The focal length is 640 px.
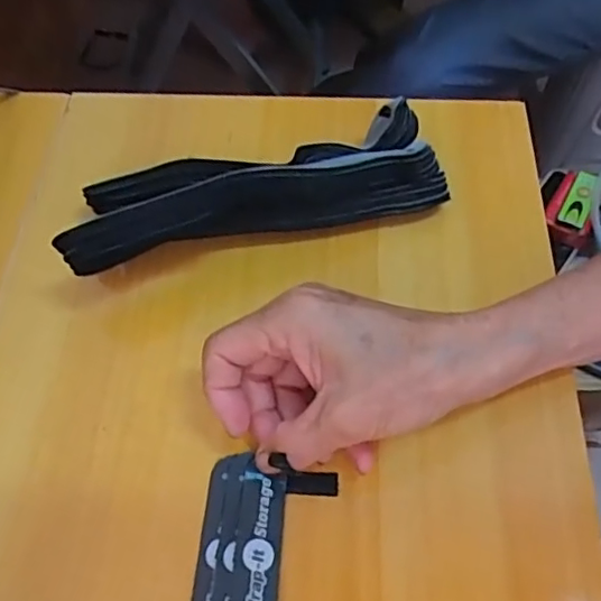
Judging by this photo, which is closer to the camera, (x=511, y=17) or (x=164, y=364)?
(x=164, y=364)

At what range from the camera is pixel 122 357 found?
322 millimetres

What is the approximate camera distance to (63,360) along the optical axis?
1.053 feet

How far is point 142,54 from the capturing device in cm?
110.5

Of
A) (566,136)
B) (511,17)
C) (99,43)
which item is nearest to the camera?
(511,17)

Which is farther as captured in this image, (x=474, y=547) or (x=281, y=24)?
(x=281, y=24)

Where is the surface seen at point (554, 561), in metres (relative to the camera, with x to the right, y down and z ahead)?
(0.107, 0.110, 0.268)

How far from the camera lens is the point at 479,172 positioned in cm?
38.2

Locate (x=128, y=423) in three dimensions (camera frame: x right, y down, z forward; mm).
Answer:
(-82, 59, 304)

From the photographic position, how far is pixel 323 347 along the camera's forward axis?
252mm

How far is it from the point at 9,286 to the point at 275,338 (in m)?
0.170

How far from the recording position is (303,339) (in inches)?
10.04

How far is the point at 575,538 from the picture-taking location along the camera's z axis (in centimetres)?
27.2

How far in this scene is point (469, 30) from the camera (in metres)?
0.664

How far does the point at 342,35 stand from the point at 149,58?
337 mm

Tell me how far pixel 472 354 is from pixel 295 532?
108mm

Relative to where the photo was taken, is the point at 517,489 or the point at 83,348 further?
the point at 83,348

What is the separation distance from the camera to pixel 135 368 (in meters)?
0.318

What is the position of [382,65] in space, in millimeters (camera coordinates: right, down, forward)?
(88, -251, 679)

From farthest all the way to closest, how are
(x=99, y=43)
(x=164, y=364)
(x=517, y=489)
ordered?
(x=99, y=43)
(x=164, y=364)
(x=517, y=489)

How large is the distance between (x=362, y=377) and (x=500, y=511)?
95mm

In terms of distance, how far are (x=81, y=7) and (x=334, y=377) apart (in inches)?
45.42
